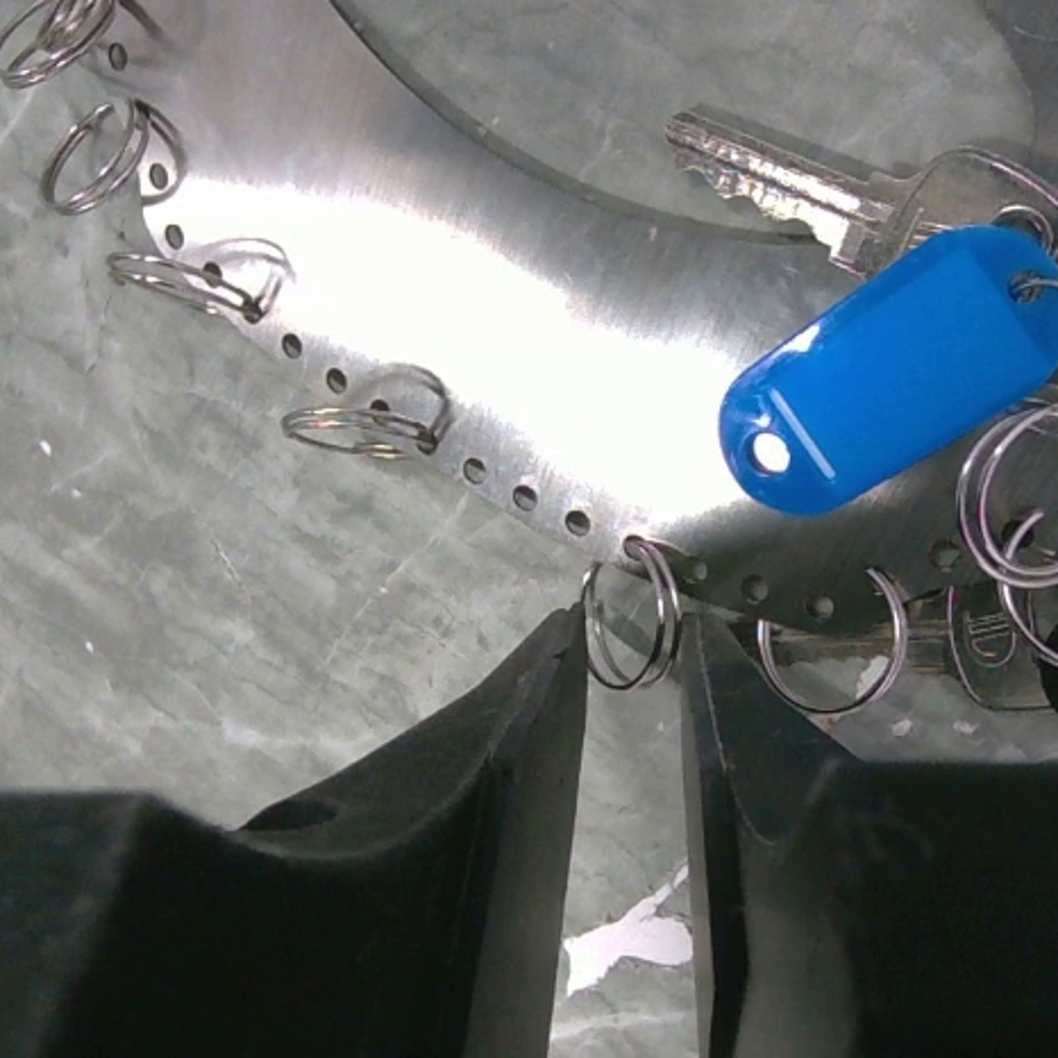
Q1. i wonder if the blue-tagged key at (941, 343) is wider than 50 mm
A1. no

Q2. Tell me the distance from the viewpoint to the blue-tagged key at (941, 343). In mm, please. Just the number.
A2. 117

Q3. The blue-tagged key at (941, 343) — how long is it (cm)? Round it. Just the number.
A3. 5

